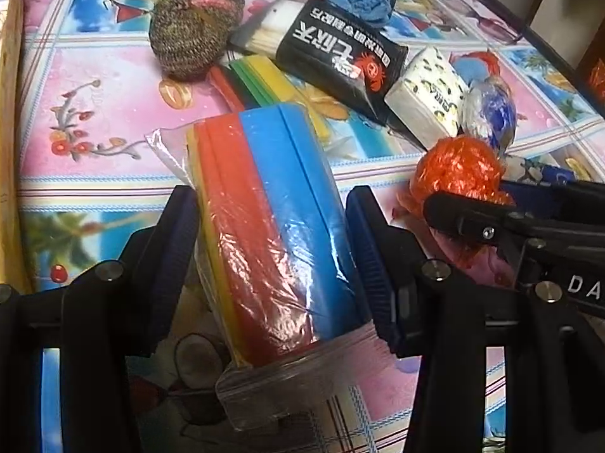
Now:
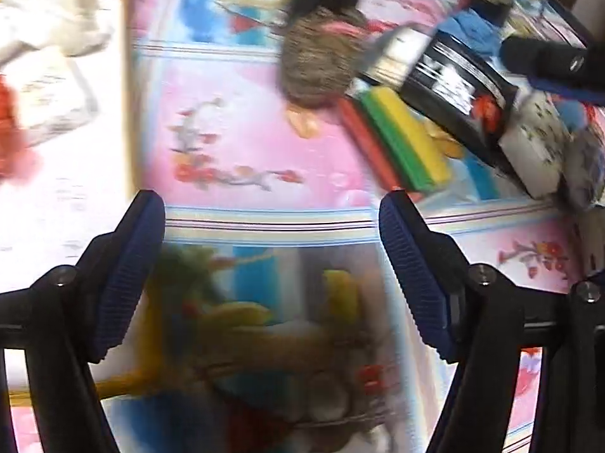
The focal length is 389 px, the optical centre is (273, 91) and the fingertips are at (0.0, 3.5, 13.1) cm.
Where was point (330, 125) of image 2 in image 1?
[204, 96]
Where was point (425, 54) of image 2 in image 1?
[301, 21]
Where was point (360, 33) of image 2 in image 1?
[232, 5]
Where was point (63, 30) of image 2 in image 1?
out of view
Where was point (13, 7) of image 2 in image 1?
out of view
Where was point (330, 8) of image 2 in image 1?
out of view
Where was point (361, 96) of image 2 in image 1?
[233, 65]
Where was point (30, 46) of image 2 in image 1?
out of view
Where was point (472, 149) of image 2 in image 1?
[358, 110]
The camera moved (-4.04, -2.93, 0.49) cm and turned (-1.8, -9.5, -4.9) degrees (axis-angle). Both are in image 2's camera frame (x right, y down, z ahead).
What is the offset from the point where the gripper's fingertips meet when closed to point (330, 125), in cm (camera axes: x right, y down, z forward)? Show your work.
In image 1: (204, 96)
Lens distortion: small
With the camera's turn undone = (204, 96) rotated by (1.8, 9.5, 4.9) degrees = (269, 81)
Parallax in x = 269 - 330 = -61 px
Pixels from centre = 269 - 273 = -4 px
Depth = (focal length * move right - pixels from centre * move ahead) / parallax = (389 * (-4.04) - (-4) * 0.49) / (-61) = (-1571.56 - (-1.96)) / (-61) = -1569.6 / (-61) = 25.7 cm
Right of the camera = (x - centre x) * depth / focal length = (330 - 273) * 25.7 / 389 = 3.8 cm
Down from the camera = (y - centre y) * depth / focal length = (125 - 91) * 25.7 / 389 = 2.2 cm
From the fingertips = (right, down, depth) - fingertips = (3.8, 2.2, 25.7) - (0.0, 3.5, 13.1) = (3.8, -1.3, 12.6) cm
Between the fingers? no
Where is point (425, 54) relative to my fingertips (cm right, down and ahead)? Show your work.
In image 1: (301, 21)
Lens distortion: too large to triangulate
Estimated depth: about 26.7 cm
Right of the camera: about 11.1 cm
Down from the camera: about -2.7 cm
From the fingertips = (right, down, depth) - fingertips = (11.1, -2.7, 26.7) - (0.0, 3.5, 13.1) = (11.1, -6.2, 13.6) cm
Between the fingers? no
